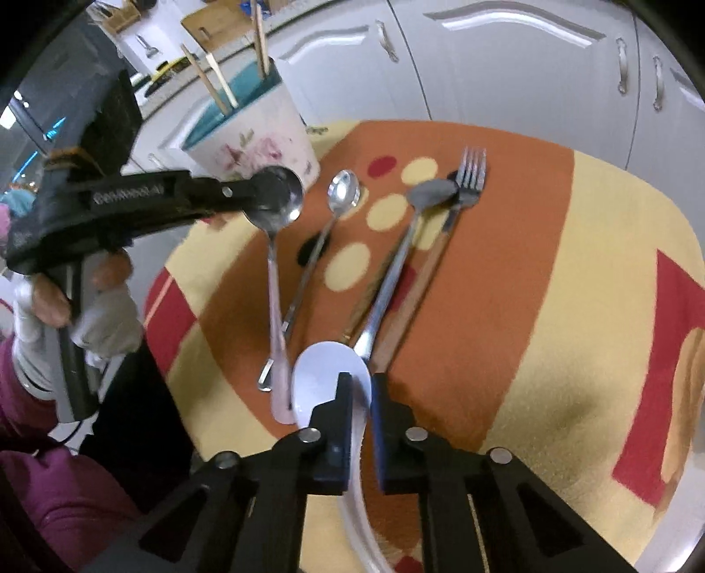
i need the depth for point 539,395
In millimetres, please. 108 mm
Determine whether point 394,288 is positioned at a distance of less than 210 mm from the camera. yes
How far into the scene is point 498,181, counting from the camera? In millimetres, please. 174 mm
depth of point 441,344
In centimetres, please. 14.1 cm
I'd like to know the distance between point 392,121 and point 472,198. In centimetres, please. 18.4 cm
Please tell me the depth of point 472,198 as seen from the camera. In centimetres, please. 17.3 cm
